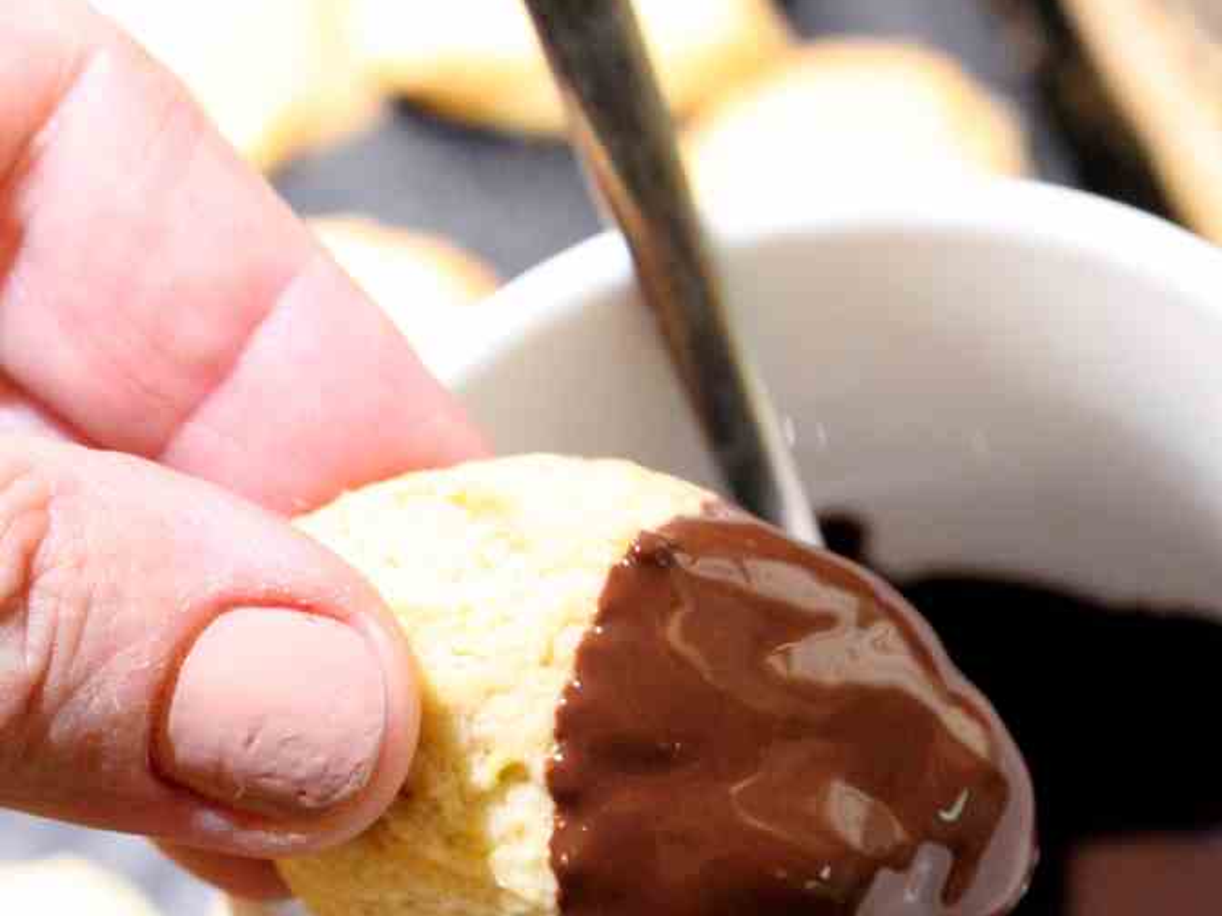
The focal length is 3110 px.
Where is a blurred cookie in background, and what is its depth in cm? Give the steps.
Position in the image: (849, 130)
Edges: (685, 152), (1013, 108)
Apparent size = √((1013 − 685)² + (152 − 108)²) = 331 px
True size ≈ 3.6 cm
Depth = focal length × true size / apparent size = 3110 × 3.6 / 331 = 33.8 cm
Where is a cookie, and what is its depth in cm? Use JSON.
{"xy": [663, 778], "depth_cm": 20.4}
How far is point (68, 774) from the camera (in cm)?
20.9
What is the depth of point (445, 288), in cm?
33.9
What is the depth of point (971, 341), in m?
0.249
